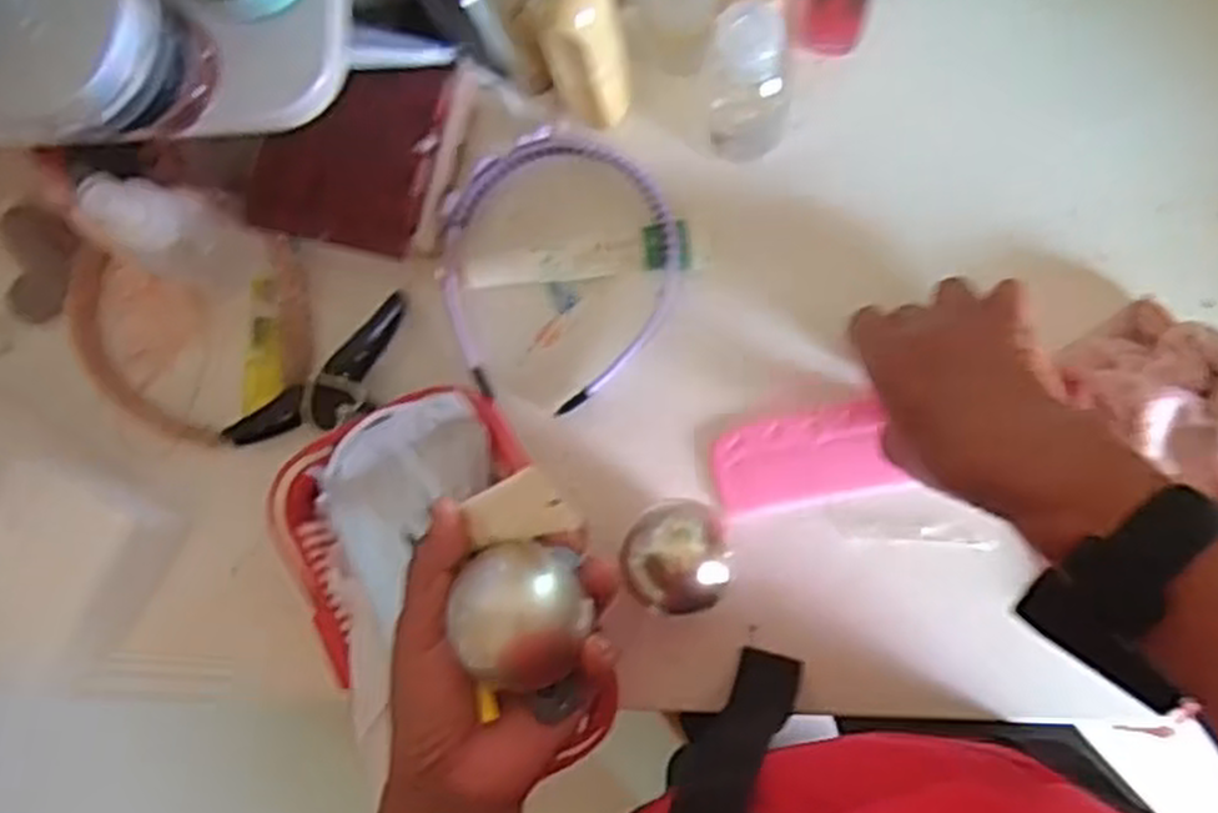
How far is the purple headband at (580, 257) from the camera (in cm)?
53.0
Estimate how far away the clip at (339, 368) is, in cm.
53.6
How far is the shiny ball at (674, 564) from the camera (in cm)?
49.4
